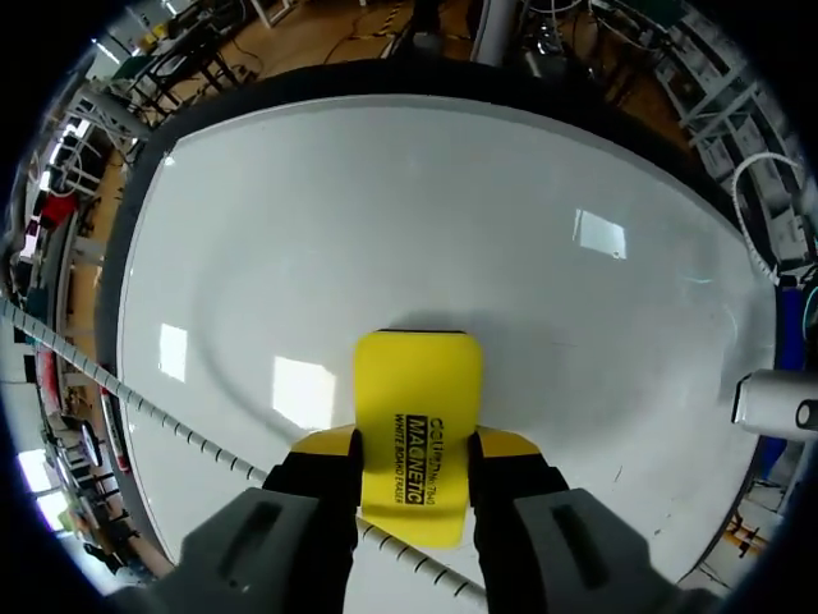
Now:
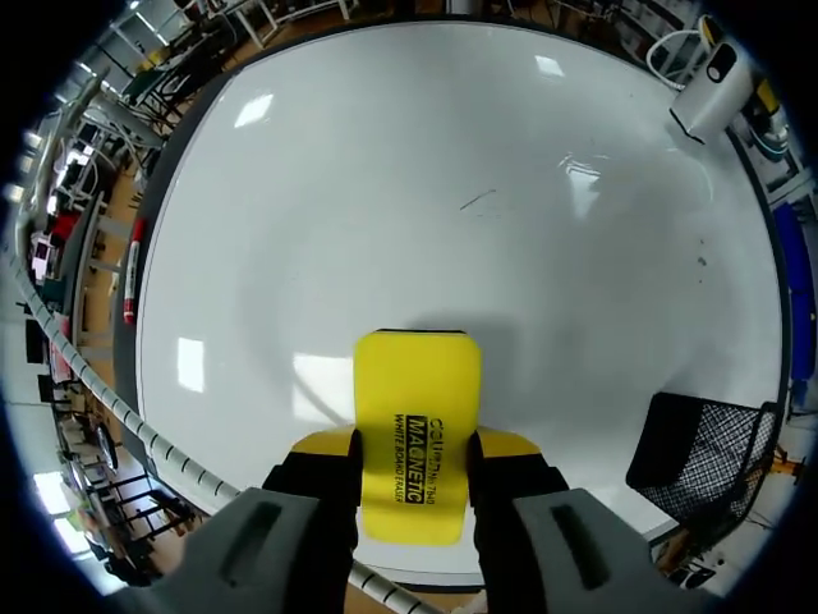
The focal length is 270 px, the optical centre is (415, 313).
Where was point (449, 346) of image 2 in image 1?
moved
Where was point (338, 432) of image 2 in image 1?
on the gripper
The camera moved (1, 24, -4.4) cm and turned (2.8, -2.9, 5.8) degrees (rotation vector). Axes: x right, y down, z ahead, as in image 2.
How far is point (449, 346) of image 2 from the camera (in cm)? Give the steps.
Match in image 1: it moved, so can't triangulate
Depth by eye ≈ 10.6 cm
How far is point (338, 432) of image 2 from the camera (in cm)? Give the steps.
Match in image 1: it moves with the camera, so can't triangulate
Depth by eye ≈ 10.0 cm
